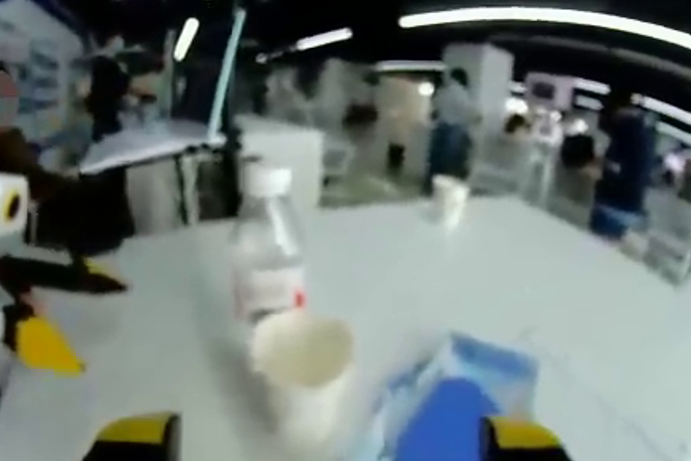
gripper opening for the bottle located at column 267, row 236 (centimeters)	4.8
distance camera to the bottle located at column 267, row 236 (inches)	8.8
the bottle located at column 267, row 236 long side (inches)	4.2
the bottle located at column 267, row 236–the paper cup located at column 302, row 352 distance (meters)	0.090
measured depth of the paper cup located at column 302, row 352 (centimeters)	24.7
